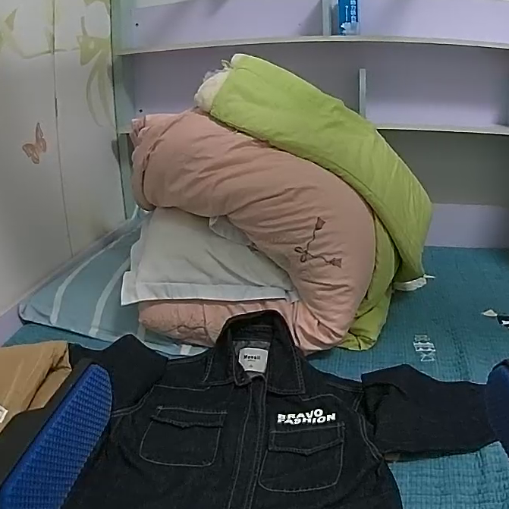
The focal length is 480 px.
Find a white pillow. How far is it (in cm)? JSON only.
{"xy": [180, 261], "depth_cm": 85.1}
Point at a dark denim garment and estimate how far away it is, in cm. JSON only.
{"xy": [234, 504], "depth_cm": 48.8}
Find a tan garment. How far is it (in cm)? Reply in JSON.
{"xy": [7, 381], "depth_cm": 52.5}
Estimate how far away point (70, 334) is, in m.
0.871
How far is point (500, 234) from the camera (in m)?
1.270
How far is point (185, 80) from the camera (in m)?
1.232
